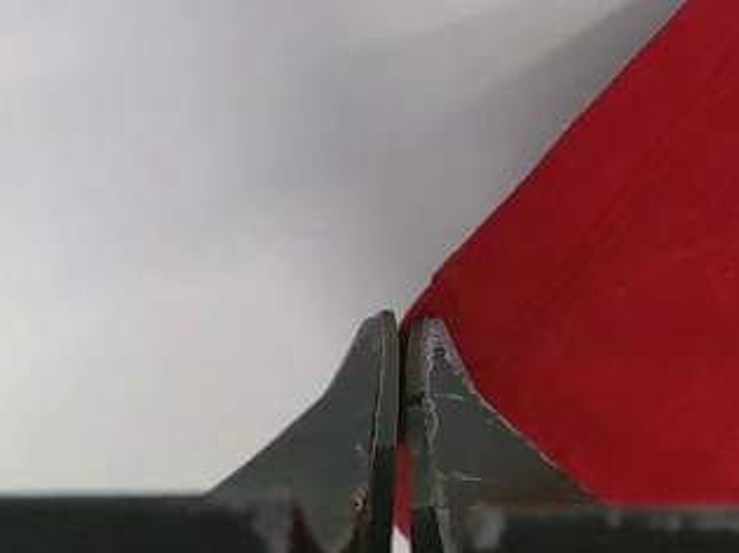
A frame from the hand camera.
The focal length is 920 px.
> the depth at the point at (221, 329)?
21.3 centimetres
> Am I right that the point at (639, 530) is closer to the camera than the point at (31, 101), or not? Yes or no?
yes
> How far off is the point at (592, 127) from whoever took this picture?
21.9 centimetres
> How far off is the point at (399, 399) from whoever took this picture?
11.2 centimetres
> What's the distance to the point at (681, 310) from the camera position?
22.0 centimetres
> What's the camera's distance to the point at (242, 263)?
21.1 centimetres
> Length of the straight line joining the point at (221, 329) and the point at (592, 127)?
10.0 centimetres
